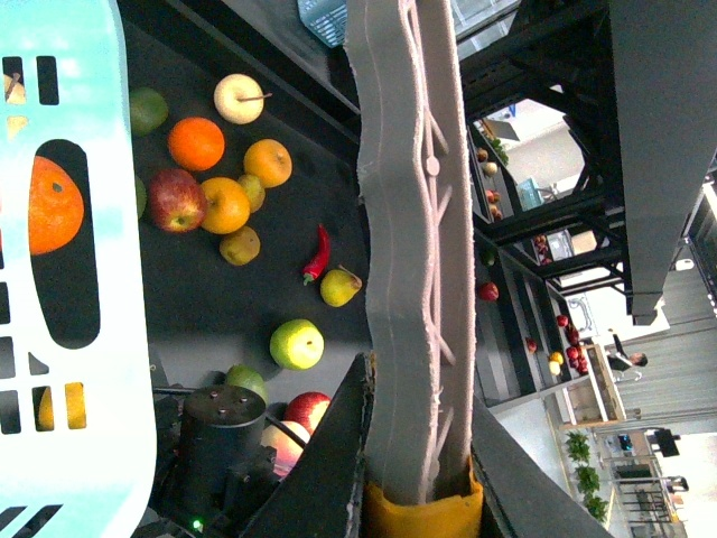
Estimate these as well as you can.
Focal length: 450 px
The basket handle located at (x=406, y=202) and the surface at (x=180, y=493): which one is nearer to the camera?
the basket handle located at (x=406, y=202)
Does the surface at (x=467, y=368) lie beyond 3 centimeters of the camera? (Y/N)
Y
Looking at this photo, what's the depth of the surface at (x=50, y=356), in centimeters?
roughly 22.4 centimeters
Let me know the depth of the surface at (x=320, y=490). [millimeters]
roughly 61 millimeters
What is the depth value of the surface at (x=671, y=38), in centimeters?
roughly 34.9 centimeters
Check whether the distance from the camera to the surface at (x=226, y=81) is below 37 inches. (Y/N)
Y
